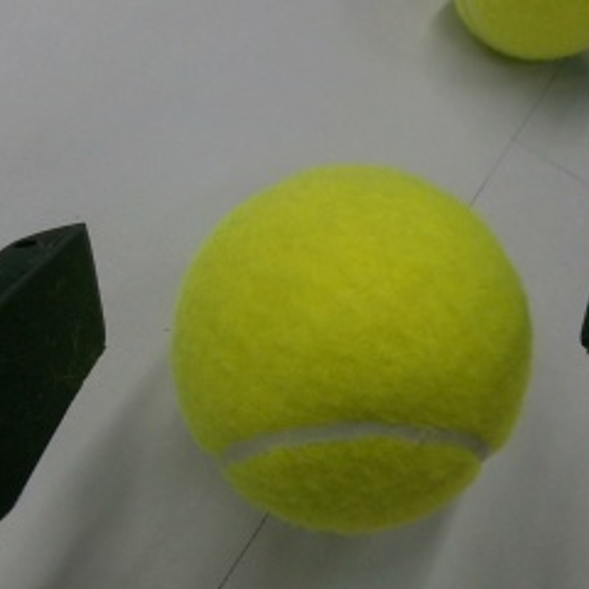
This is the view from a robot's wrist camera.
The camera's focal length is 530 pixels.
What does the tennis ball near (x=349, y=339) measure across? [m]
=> Roughly 0.058m.
